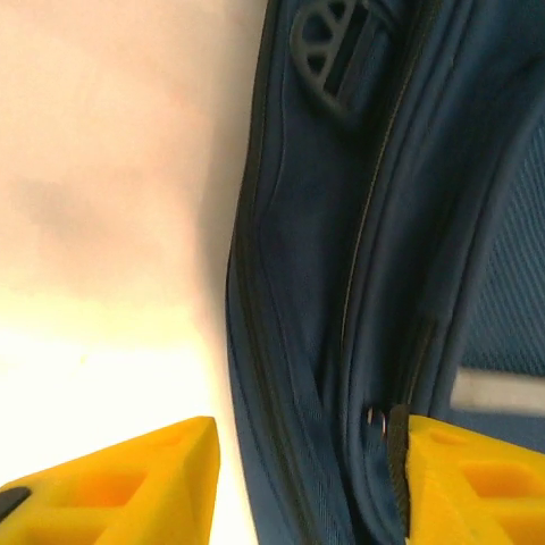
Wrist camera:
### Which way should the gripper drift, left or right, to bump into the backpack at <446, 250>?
Right.

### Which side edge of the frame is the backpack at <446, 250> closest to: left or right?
Right.

